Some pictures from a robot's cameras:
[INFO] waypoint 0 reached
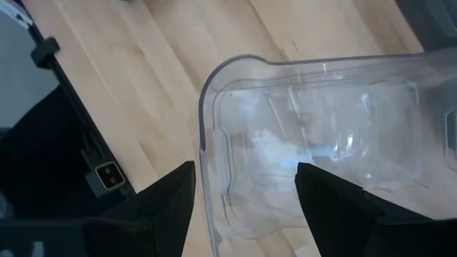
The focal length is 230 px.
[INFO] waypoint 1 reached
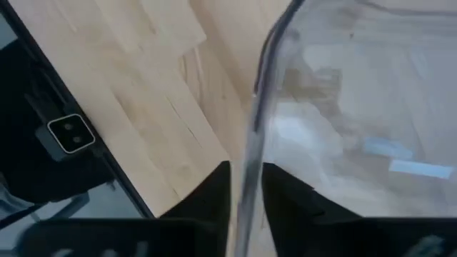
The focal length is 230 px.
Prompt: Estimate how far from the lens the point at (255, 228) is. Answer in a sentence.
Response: From the lens, the point at (255, 228) is about 29.8 centimetres away.

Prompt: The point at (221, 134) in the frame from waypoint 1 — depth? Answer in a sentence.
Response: The point at (221, 134) in the frame from waypoint 1 has a depth from the camera of 27.0 centimetres.

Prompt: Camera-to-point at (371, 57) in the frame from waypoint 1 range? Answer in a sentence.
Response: The distance from the camera to the point at (371, 57) in the frame from waypoint 1 comes out to 21.0 centimetres.

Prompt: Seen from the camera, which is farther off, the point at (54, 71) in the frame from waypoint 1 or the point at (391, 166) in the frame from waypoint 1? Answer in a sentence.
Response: Comparing the point at (54, 71) in the frame from waypoint 1 with the point at (391, 166) in the frame from waypoint 1, the object at greater depth is the point at (54, 71) in the frame from waypoint 1.

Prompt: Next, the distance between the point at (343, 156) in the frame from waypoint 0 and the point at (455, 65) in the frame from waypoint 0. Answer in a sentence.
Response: The straight-line distance between the point at (343, 156) in the frame from waypoint 0 and the point at (455, 65) in the frame from waypoint 0 is 18.2 centimetres.

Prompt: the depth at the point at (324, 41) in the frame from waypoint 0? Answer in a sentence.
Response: The camera sees the point at (324, 41) in the frame from waypoint 0 at a depth of 32.7 centimetres.

